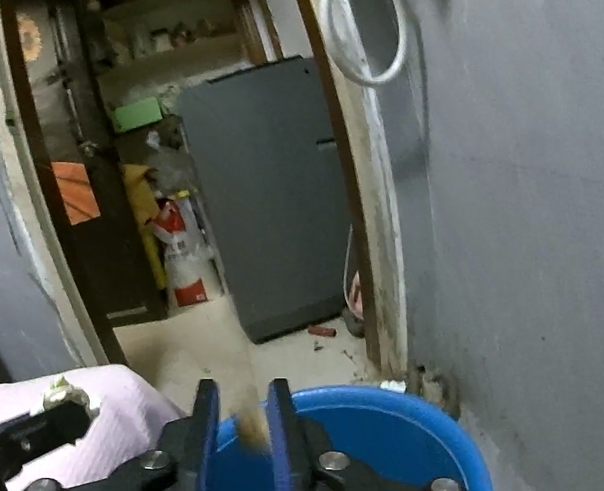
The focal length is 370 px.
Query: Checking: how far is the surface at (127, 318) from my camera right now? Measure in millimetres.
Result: Looks like 1513 millimetres.
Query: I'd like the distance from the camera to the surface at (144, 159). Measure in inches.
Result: Roughly 60.8 inches from the viewpoint.
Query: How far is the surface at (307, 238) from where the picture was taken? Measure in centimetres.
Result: Its depth is about 114.2 centimetres.
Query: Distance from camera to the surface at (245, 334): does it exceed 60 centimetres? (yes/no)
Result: yes
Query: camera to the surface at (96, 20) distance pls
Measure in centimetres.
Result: It's roughly 146.6 centimetres from the lens.
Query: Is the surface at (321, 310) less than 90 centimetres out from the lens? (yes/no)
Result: no
